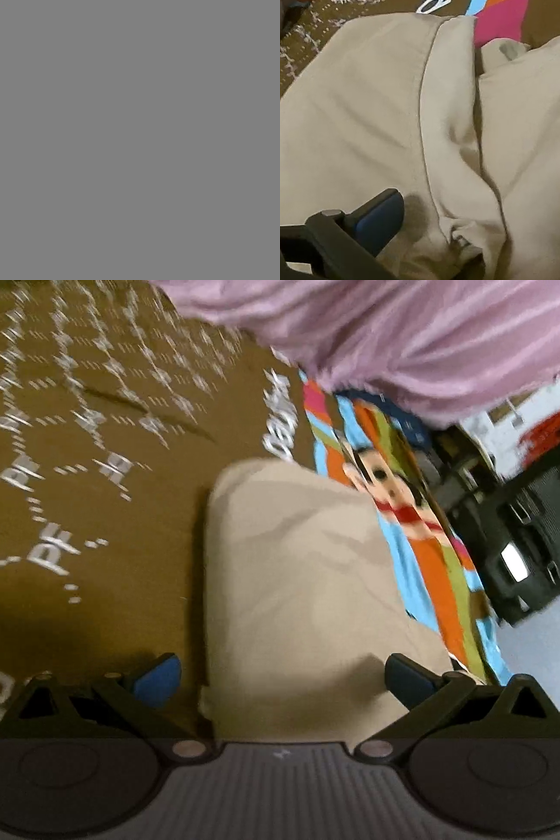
Between the spot at pixel x=518, y=29 and the spot at pixel x=334, y=14, the one that lies farther from the camera is the spot at pixel x=334, y=14.
Measured from the camera, the closer of the spot at pixel x=313, y=47 and the spot at pixel x=495, y=11 is the spot at pixel x=495, y=11.
distance from the spot at pixel x=334, y=14 to the spot at pixel x=313, y=47 is roughly 12.4 centimeters
In the real scene, the spot at pixel x=495, y=11 and the spot at pixel x=518, y=29 are separated by 6.7 centimeters, point to point.
